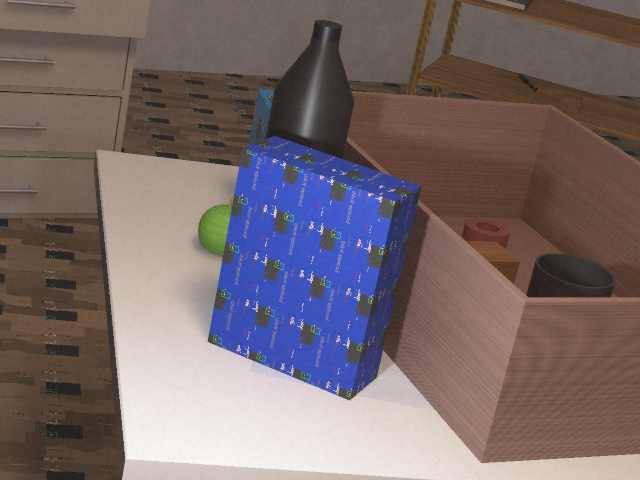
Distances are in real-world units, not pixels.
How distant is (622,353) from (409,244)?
0.252m

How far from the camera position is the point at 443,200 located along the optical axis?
1888 millimetres

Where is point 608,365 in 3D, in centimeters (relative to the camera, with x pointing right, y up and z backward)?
(27.3, -11.9, -130.8)

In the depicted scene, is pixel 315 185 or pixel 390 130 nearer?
pixel 315 185

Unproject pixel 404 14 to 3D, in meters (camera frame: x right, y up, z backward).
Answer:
(0.302, 0.807, -4.940)

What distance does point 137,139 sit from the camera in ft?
12.871

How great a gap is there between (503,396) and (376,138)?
60.8 cm

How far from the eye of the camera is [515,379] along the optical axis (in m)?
1.270

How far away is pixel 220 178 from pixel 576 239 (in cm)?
48.5

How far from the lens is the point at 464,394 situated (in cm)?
132.7

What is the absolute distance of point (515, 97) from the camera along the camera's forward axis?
114.77 inches

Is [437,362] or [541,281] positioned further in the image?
[541,281]

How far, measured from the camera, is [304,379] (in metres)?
1.377

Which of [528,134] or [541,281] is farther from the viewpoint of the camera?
[528,134]

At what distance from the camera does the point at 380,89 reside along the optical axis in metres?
4.926

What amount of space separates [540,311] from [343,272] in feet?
0.644

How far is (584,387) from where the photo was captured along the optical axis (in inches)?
51.50
